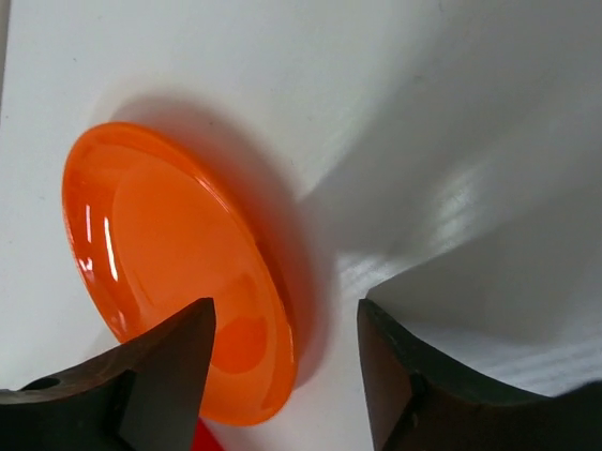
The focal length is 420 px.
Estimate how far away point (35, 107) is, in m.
0.229
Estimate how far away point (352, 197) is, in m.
0.136
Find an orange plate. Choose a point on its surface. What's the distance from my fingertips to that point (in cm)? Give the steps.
Where the fingertips would meet: pixel (284, 308), depth ≈ 14.9 cm
Orange plate: pixel (161, 240), depth ≈ 20.1 cm
Forward = object depth − fingertip depth = 20.1 − 14.9 = 5.2 cm
Right of the fingertips ≈ -6.1 cm
Down from the fingertips ≈ -2.6 cm
Straight-line distance = √(forward² + right² + down²) = √(5.2² + (-6.1)² + (-2.6)²) = 8.4 cm
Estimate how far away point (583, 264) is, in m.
0.104
